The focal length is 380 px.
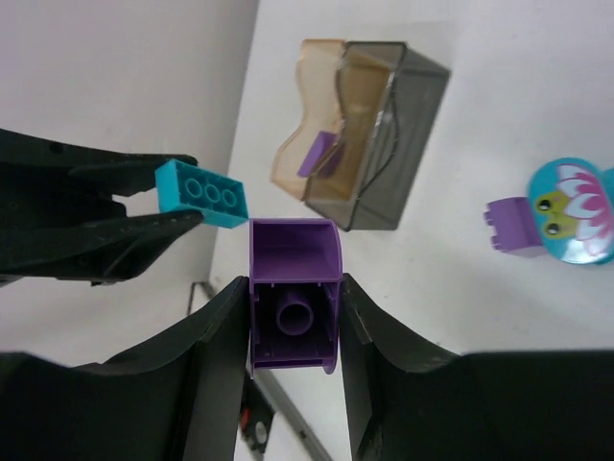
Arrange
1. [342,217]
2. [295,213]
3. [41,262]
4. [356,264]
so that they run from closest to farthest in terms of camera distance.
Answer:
[41,262] → [342,217] → [356,264] → [295,213]

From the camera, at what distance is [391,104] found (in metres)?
0.306

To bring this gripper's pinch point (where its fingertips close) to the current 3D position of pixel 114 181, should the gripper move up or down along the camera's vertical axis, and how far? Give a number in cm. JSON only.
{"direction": "up", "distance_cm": 5.4}

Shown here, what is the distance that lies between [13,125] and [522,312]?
742mm

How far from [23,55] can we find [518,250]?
0.722 meters

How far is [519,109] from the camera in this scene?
0.276 m

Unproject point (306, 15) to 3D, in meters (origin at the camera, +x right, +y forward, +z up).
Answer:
(-0.003, 0.523, 0.302)

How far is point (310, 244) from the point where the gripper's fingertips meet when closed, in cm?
1.6

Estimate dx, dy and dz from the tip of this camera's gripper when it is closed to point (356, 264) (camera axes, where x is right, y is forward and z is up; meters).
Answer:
(0.058, 0.269, -0.015)

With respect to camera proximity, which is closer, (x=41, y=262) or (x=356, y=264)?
(x=41, y=262)

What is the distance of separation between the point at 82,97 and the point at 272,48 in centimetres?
33.3

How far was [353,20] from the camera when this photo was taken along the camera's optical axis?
0.437 metres

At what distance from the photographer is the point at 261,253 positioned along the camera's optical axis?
0.146 metres

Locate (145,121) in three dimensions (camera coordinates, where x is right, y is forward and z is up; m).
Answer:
(-0.304, 0.700, 0.207)

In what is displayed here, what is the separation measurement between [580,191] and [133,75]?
695 millimetres

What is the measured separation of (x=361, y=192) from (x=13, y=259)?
242mm

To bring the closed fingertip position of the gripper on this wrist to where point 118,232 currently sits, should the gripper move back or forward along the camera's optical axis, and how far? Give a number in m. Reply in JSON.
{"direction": "forward", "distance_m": 0.074}

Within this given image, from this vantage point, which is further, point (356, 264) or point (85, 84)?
point (85, 84)

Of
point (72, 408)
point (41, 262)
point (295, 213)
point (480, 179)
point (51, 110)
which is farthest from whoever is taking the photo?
point (51, 110)

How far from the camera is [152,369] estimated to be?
2.42 inches

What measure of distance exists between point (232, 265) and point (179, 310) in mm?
268

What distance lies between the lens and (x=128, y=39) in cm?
64.0

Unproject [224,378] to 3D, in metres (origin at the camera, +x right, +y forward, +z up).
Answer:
(-0.021, 0.095, -0.036)

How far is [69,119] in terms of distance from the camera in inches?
24.99

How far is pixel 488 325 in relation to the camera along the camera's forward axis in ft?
0.950

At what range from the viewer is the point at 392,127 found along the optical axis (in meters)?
0.320
